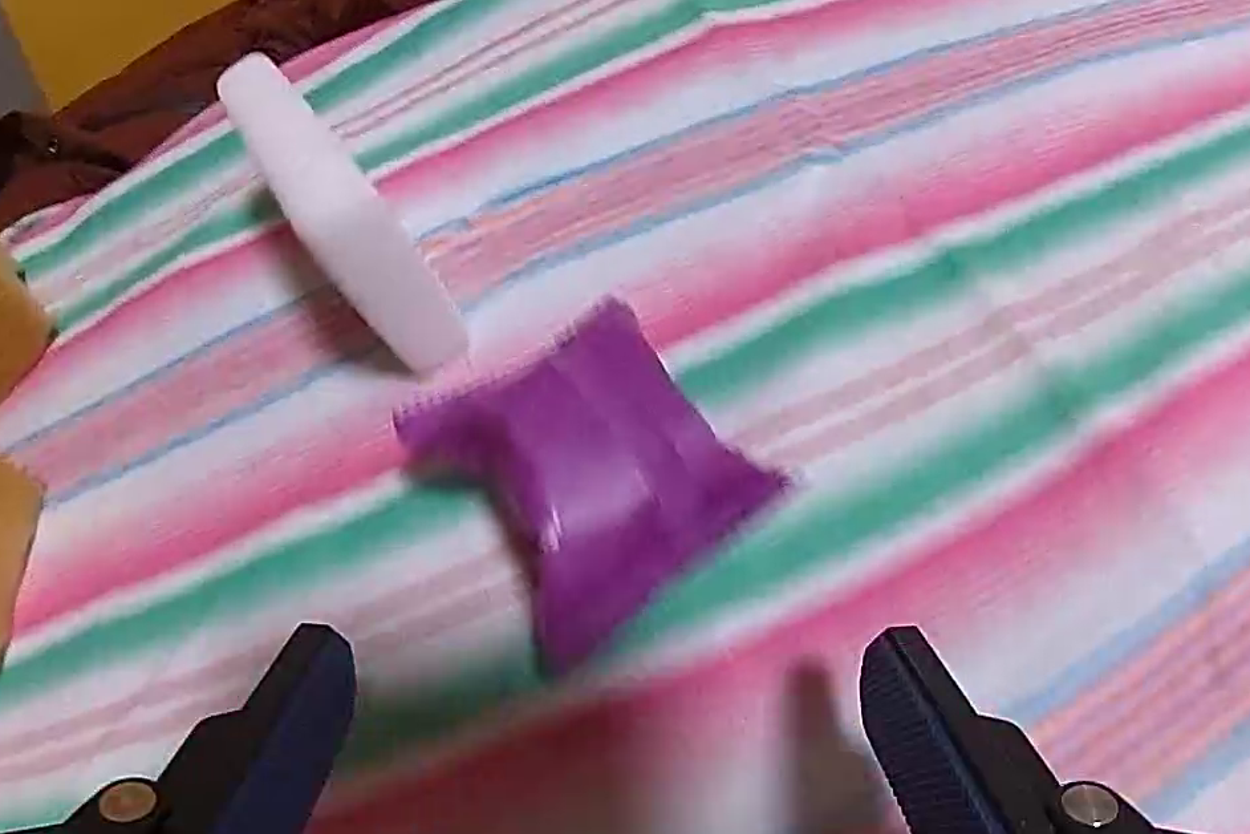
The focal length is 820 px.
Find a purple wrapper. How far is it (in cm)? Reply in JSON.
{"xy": [611, 482], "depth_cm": 14.0}
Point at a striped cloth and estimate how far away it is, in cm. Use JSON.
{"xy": [1141, 349], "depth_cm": 16.0}
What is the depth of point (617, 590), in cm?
13.8
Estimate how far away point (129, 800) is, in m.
0.069
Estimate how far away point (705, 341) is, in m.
0.186
